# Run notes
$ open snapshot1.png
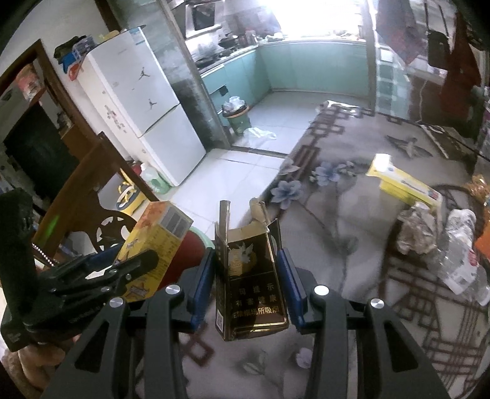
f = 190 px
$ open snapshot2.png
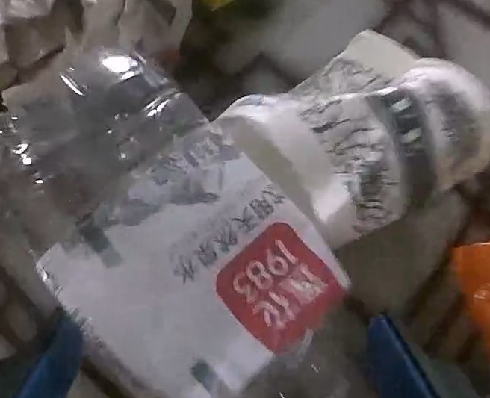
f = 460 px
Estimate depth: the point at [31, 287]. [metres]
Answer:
about 0.134 m
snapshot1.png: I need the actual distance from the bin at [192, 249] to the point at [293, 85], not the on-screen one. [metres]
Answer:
about 2.582 m
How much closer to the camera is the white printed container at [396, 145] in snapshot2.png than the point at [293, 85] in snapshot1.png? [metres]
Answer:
2.169 m
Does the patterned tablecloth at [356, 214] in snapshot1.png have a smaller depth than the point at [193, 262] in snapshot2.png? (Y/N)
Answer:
N
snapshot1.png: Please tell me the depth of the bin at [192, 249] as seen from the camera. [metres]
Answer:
about 0.563 m
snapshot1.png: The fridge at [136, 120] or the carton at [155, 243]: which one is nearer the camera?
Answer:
the carton
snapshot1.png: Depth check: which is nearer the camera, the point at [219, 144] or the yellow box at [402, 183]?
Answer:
the yellow box at [402, 183]
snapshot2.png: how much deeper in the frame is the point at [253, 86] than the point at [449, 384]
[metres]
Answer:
about 0.083 m
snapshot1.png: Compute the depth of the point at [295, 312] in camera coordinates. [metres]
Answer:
about 0.069 m
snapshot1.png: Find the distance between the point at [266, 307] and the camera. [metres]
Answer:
about 0.094 m
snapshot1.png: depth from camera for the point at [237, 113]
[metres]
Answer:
about 1.747 m
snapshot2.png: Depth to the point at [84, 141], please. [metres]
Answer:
about 0.092 m
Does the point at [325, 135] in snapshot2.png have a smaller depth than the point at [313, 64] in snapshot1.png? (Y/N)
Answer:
Y
